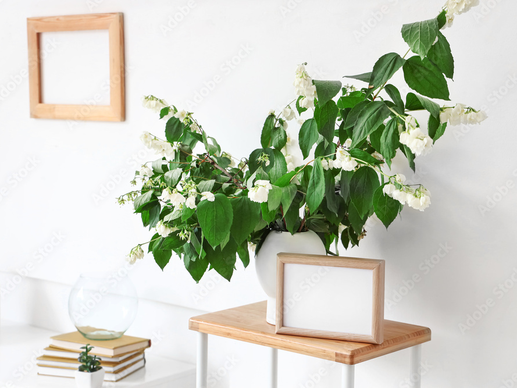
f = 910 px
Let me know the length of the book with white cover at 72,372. 0.24 m
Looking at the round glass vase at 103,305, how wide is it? 0.17 m
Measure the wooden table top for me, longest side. 0.43 m
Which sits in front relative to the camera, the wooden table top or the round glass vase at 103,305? the wooden table top
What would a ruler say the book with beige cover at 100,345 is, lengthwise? 0.22 m
